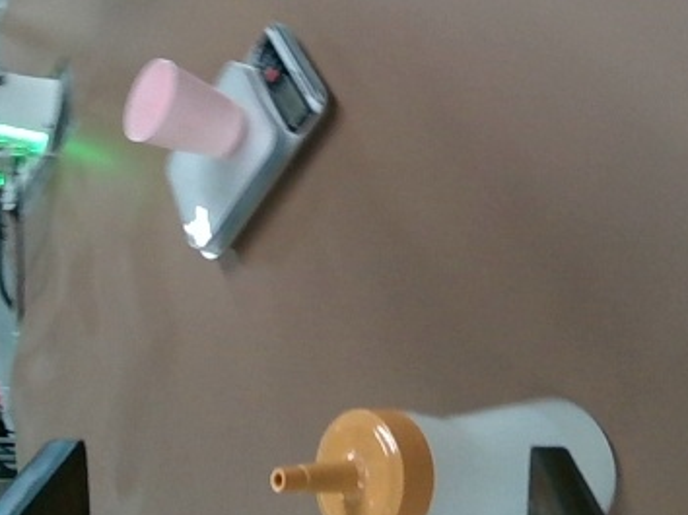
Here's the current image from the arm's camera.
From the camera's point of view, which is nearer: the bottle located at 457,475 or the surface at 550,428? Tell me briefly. Pretty sure it's the bottle located at 457,475.
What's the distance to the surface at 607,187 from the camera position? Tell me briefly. Looks like 42.9 centimetres.
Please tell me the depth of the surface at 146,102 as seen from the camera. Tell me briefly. Somewhere near 64.9 centimetres.
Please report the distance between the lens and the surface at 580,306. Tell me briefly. 42.9 centimetres from the camera.
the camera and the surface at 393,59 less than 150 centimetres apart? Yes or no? Yes
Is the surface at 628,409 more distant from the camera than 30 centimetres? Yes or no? Yes
